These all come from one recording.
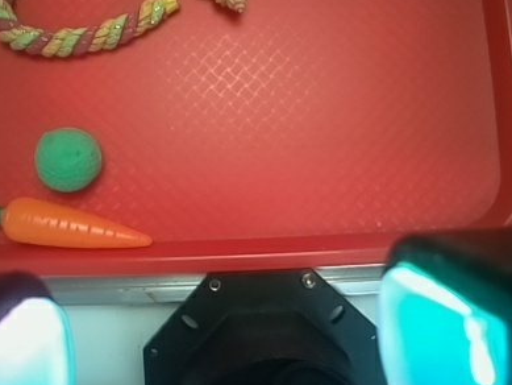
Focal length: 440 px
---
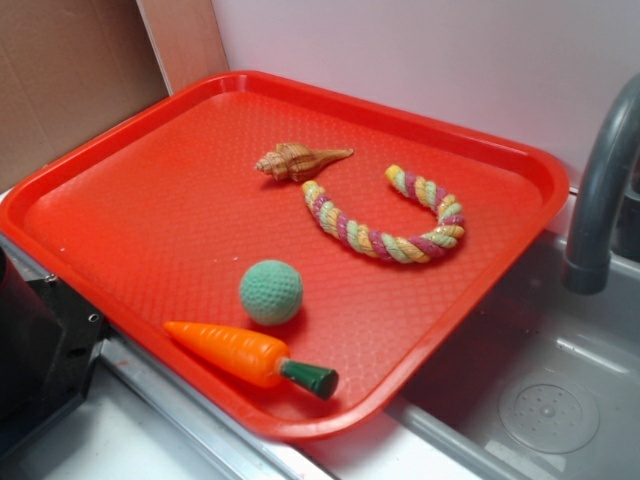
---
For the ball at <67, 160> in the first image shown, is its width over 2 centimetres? yes
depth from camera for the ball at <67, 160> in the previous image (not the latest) 24.6 centimetres
